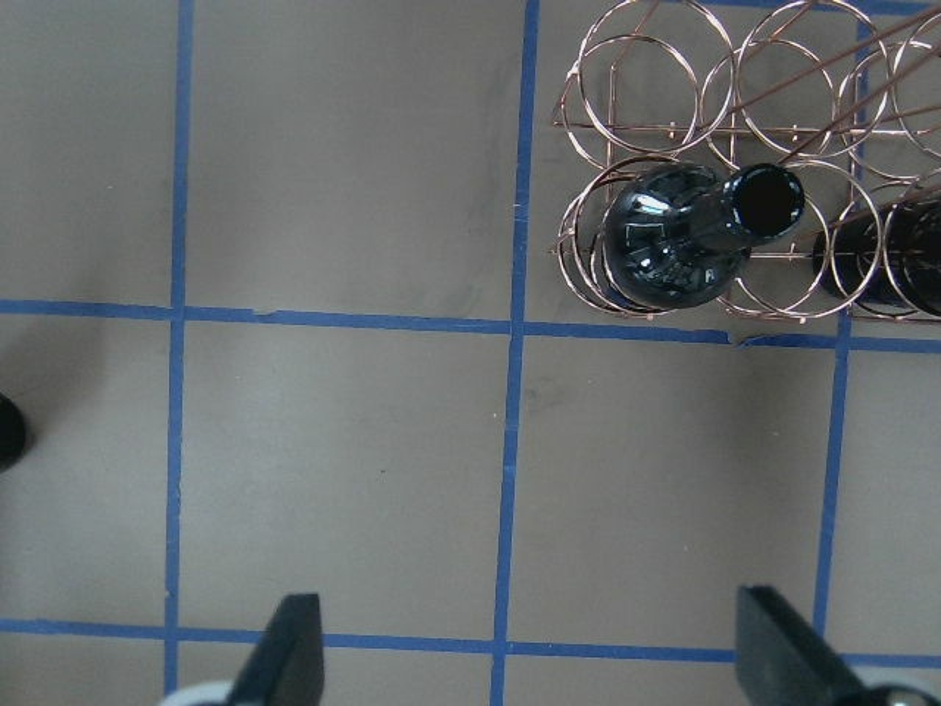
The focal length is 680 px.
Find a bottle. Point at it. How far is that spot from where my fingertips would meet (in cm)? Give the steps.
Where the fingertips would meet: at (525, 604), depth ≈ 16.0 cm
Bottle: at (681, 228), depth ≈ 29.4 cm
Forward = object depth − fingertip depth = 29.4 − 16.0 = 13.4 cm
Right of the fingertips ≈ 7.7 cm
Down from the fingertips ≈ -11.2 cm
Distance = √(forward² + right² + down²) = √(13.4² + 7.7² + (-11.2)²) = 19.1 cm
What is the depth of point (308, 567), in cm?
50.3
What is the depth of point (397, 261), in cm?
48.8
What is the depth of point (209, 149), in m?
0.481
